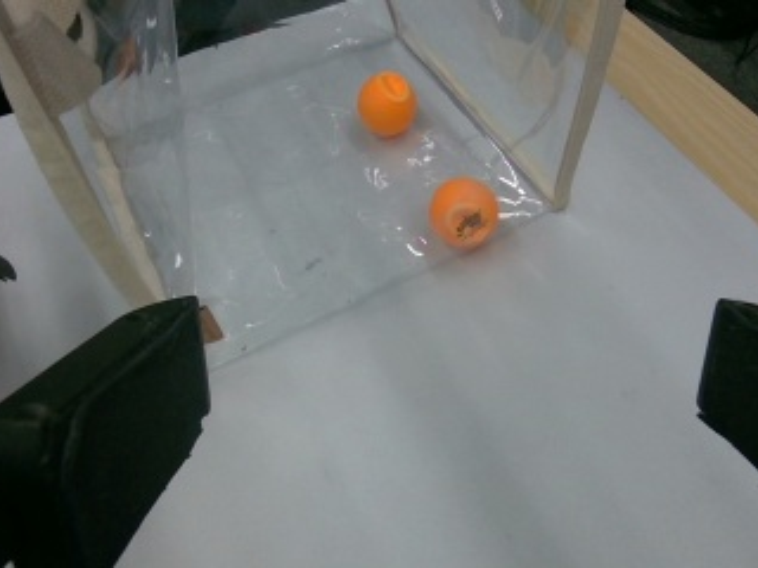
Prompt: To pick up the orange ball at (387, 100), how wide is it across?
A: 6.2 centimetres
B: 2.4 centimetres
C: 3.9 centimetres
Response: C

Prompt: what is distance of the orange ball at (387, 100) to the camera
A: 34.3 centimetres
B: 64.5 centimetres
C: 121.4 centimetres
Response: A

